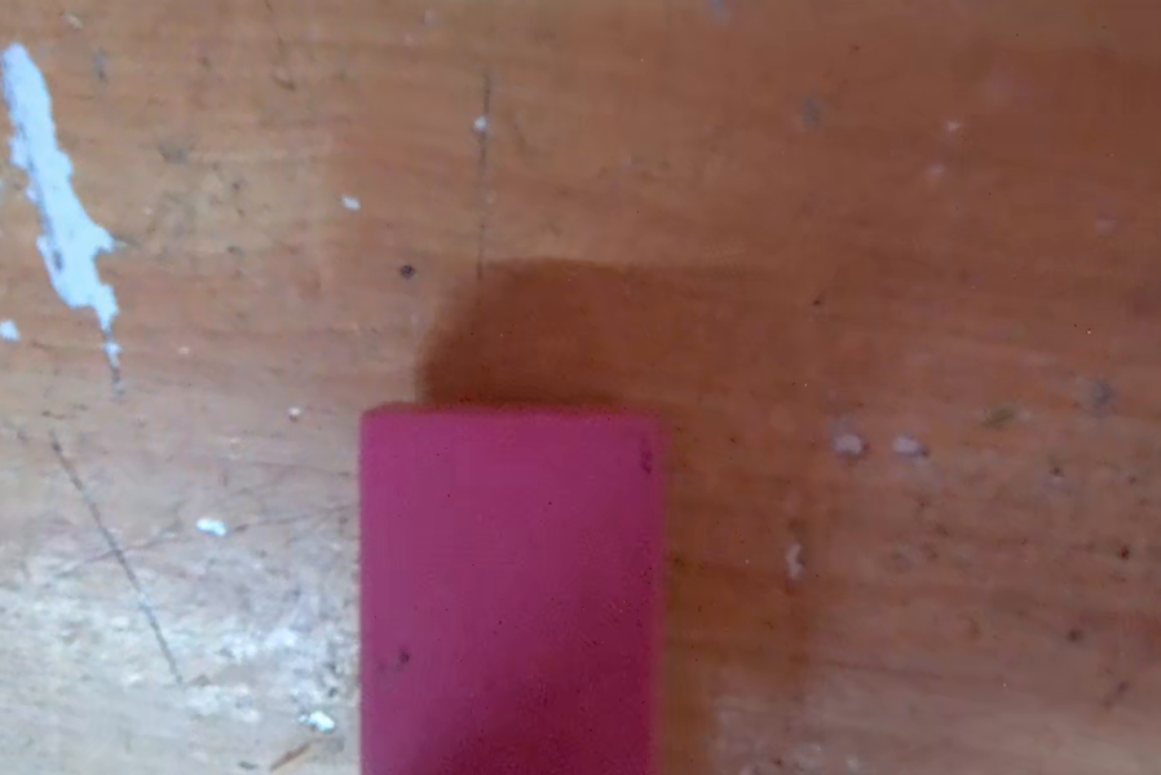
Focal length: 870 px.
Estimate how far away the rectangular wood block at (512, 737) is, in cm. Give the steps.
Real size ≈ 2.6 cm
Opposite edges: (362, 737), (652, 737)
Size in the image = 652 - 362 = 290 px
Depth = focal length * real size / size in the image = 870 * 2.6 / 290 = 7.8 cm
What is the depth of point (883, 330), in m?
0.09
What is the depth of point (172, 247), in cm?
9.6
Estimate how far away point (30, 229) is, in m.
0.10
